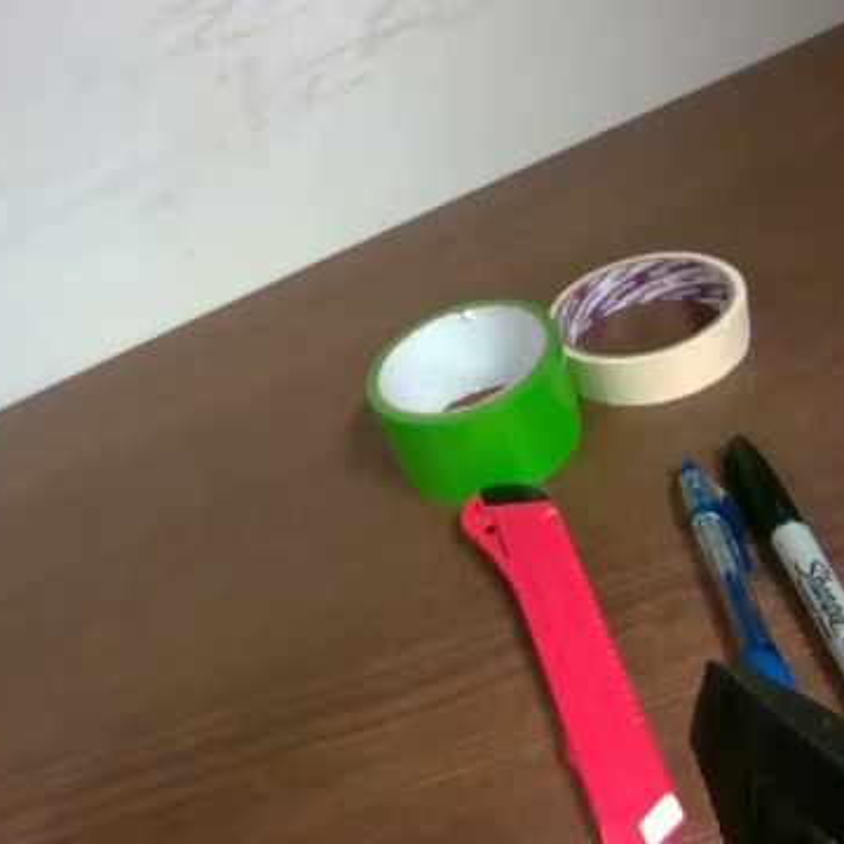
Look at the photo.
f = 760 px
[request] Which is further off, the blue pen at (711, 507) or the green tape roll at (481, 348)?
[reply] The green tape roll
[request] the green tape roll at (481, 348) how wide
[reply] 8.2 cm
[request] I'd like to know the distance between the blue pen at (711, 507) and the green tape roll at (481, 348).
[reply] 13.6 cm
